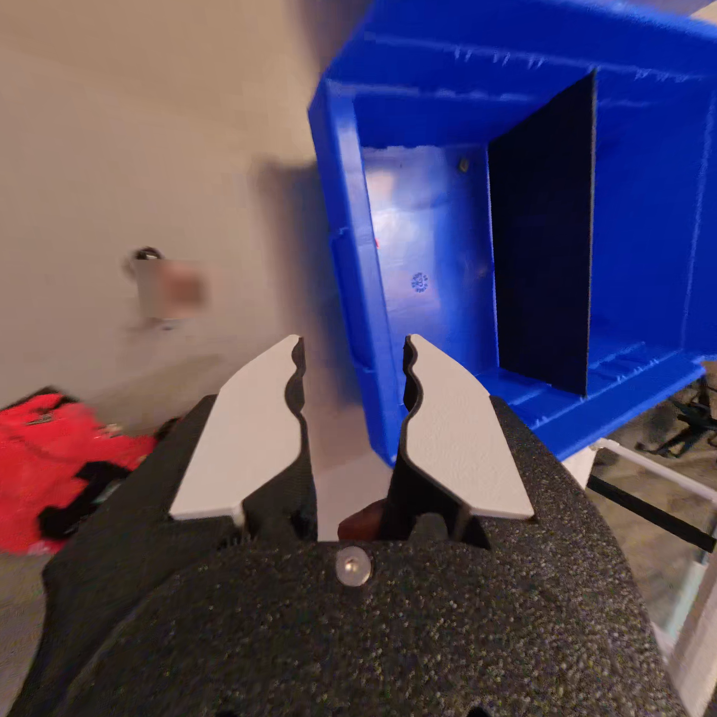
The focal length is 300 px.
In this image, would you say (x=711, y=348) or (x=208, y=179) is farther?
(x=711, y=348)

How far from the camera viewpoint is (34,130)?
0.14 m

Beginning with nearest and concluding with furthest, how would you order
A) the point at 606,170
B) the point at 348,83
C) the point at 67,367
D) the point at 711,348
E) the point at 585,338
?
the point at 348,83
the point at 67,367
the point at 585,338
the point at 711,348
the point at 606,170

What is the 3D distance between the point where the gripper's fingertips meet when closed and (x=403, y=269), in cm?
10.5

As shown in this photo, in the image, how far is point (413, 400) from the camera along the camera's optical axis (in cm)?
9.9

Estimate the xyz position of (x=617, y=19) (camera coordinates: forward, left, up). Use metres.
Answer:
(0.133, -0.115, 0.150)

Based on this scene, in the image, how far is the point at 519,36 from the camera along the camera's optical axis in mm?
130

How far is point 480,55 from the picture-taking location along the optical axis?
5.38 inches

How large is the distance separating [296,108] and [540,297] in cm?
20.4

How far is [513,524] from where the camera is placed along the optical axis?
0.06m

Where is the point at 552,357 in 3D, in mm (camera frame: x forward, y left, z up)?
(228, -147, 0)

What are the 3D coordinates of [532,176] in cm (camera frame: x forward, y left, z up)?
(20.4, -11.8, 12.3)

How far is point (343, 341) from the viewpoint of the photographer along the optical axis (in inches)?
8.69

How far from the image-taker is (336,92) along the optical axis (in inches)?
5.33

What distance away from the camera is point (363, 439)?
0.811 feet

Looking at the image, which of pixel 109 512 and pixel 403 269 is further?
pixel 403 269

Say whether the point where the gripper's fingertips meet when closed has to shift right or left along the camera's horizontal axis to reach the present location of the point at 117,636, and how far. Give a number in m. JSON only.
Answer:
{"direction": "left", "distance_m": 0.032}

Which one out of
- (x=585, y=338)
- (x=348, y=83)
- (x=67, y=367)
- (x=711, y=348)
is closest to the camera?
(x=348, y=83)

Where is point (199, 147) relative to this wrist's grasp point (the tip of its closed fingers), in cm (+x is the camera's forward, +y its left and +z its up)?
(1.8, 8.4, 10.5)

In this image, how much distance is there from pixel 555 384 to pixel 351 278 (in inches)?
7.10

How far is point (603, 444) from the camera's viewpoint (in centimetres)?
34.8

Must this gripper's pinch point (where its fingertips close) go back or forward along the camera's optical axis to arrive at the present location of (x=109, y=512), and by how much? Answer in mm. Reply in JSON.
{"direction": "back", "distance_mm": 84}

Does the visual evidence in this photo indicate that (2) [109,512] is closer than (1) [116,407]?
Yes

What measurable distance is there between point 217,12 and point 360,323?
174 mm

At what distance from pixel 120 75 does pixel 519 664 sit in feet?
0.81

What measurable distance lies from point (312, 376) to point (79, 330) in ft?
0.43

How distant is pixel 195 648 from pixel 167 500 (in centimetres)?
3.0
